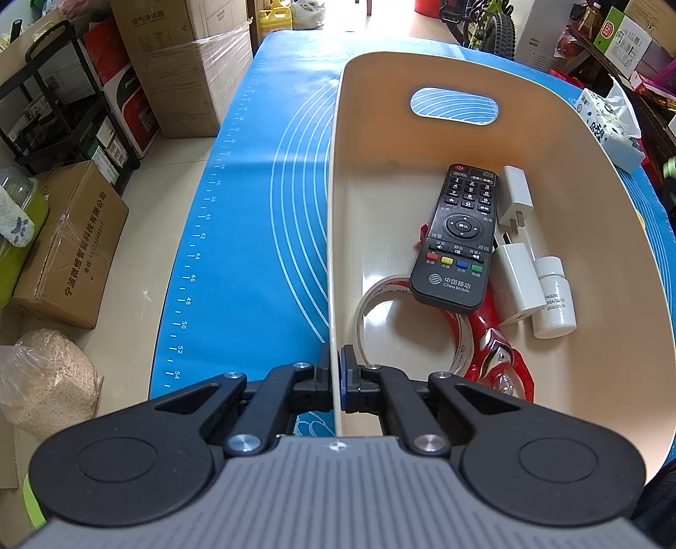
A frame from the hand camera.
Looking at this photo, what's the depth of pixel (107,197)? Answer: Depth: 26.9in.
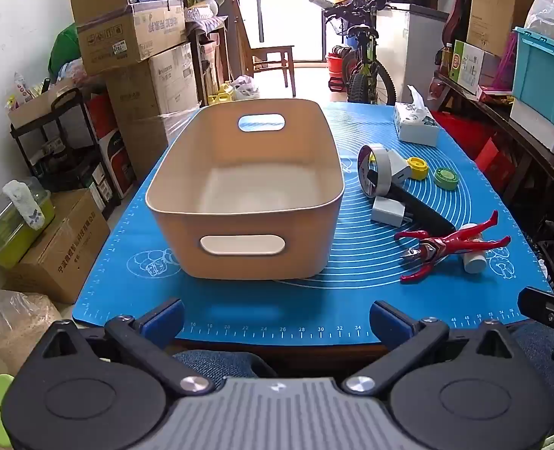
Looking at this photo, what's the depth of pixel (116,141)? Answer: Depth: 44.6in.
